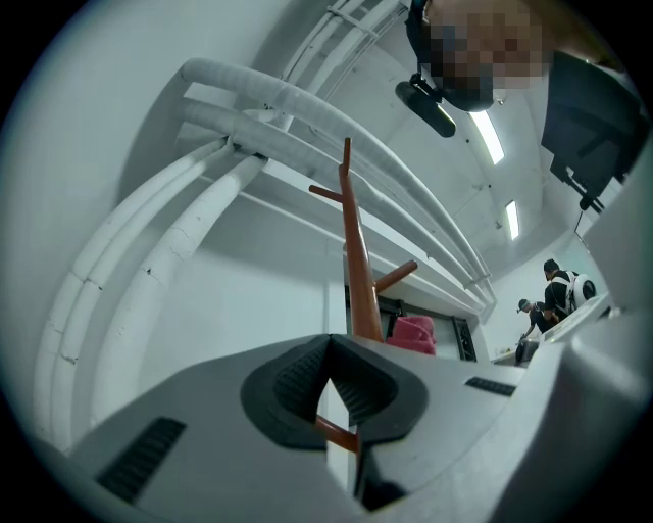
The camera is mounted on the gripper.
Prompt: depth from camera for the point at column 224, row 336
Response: 0.381 metres

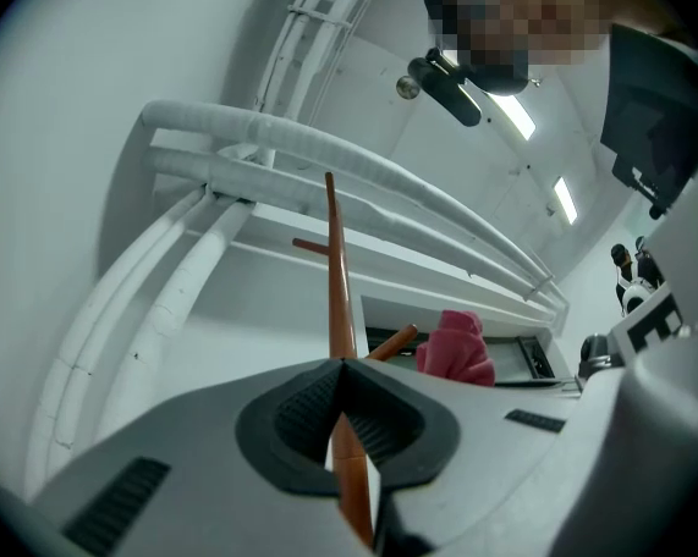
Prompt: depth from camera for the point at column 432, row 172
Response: 1.702 metres

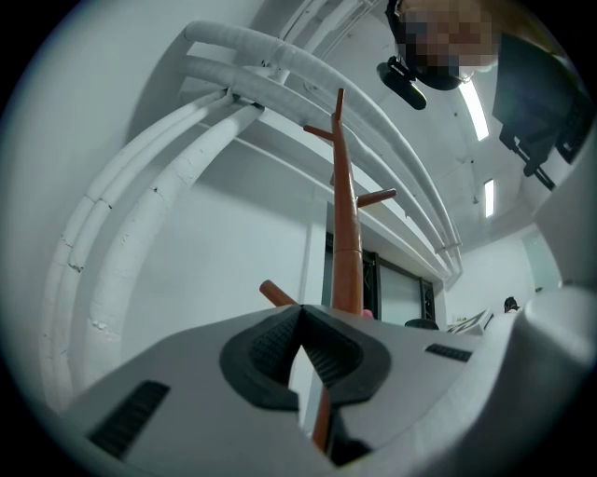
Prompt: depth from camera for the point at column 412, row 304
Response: 1.648 metres

